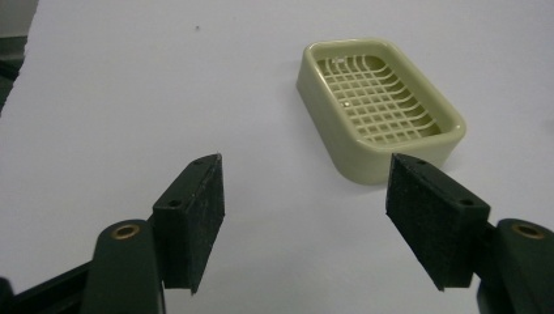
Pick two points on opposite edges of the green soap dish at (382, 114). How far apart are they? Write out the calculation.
Actual span ≈ 9.0 cm
Edges: (319, 132), (427, 80)
Span in pixels = √((427 − 319)² + (132 − 80)²) = 120 px
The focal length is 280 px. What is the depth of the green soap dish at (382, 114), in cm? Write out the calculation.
Distance from the camera = focal length × actual span ÷ span in pixels = 280 × 9.0 ÷ 120 = 21.0 cm
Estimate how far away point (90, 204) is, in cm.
16.7
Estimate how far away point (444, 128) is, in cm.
19.4
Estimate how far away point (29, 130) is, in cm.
19.7
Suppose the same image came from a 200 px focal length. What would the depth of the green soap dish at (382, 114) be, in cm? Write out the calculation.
Distance from the camera = focal length × actual span ÷ span in pixels = 200 × 9.0 ÷ 120 = 15.0 cm
